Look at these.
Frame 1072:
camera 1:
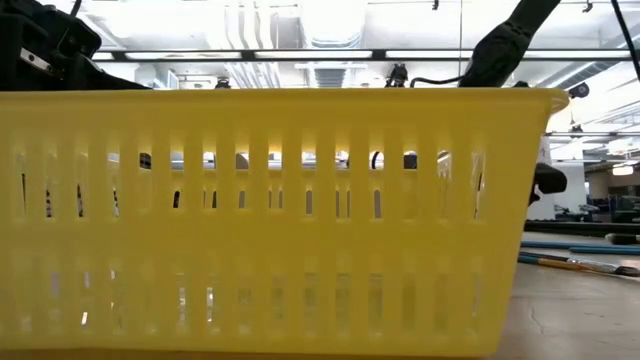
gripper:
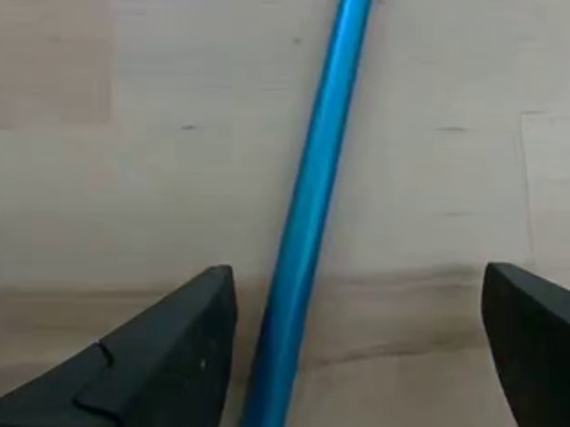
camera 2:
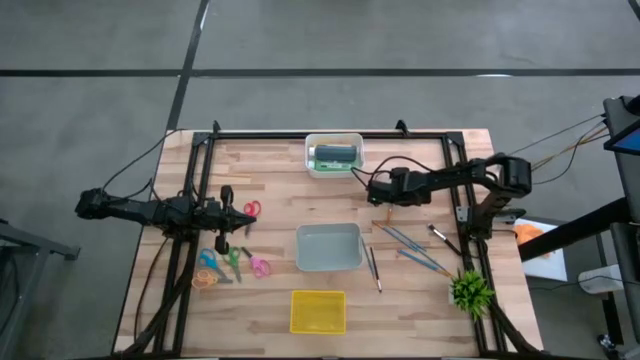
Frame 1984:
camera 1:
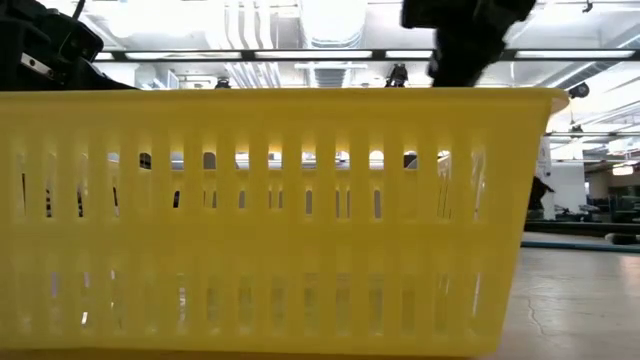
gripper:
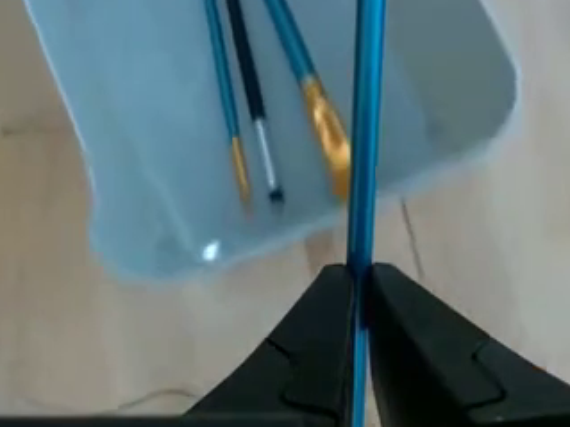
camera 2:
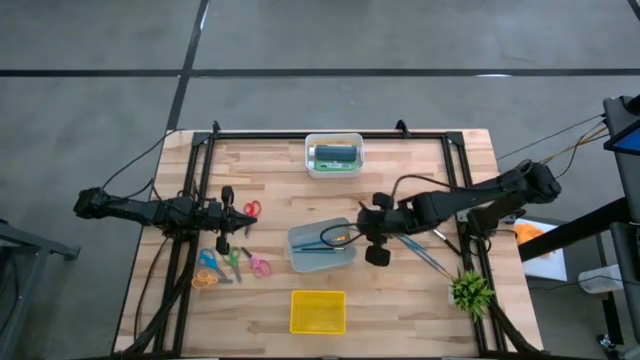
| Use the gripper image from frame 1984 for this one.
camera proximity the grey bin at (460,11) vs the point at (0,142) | The grey bin at (460,11). |
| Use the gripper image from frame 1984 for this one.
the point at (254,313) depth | 24.4 centimetres. |
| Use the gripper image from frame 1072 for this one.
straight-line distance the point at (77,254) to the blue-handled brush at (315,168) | 4.9 centimetres. |
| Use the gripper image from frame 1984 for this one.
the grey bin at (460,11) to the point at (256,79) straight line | 9.0 centimetres. |
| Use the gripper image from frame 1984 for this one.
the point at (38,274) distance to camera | 24.7 centimetres. |
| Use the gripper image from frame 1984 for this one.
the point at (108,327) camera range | 24.4 centimetres. |
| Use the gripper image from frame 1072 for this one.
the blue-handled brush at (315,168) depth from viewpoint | 11.4 centimetres. |
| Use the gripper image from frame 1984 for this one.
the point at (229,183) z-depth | 25.1 centimetres. |
